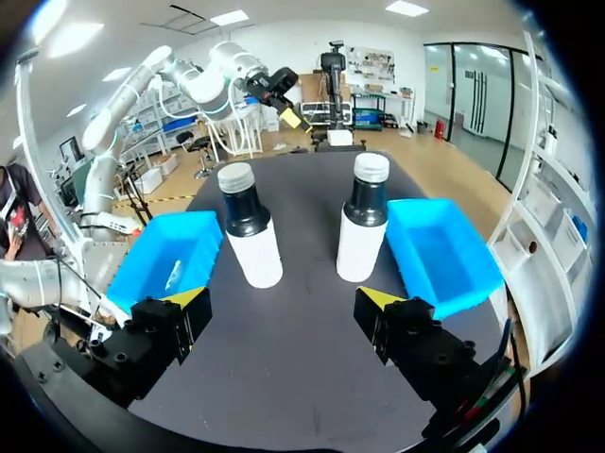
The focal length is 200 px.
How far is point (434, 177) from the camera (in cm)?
202.1
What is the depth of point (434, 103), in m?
3.35
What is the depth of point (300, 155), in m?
0.72
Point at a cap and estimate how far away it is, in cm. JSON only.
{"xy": [371, 169], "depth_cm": 19.4}
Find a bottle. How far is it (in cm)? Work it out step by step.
Position in the image: (249, 224)
Edge pixels: (225, 231), (271, 220)
Size in the image = sqrt((271 - 225)^2 + (231 - 220)^2) = 47 px
Actual size ≈ 5.9 cm
Distance = focal length * actual size / size in the image = 200 * 5.9 / 47 = 25.1 cm
